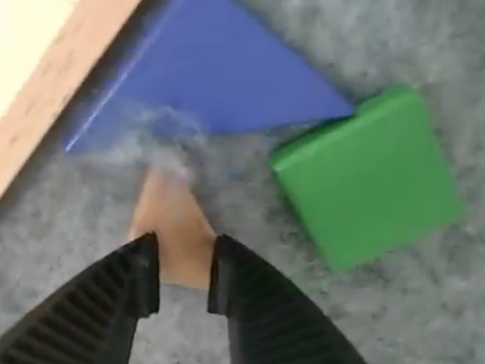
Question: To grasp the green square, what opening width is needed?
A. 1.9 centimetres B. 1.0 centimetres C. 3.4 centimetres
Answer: C

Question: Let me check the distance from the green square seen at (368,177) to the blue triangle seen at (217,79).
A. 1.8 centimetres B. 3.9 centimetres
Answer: B

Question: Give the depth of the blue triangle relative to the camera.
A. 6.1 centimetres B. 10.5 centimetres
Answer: B

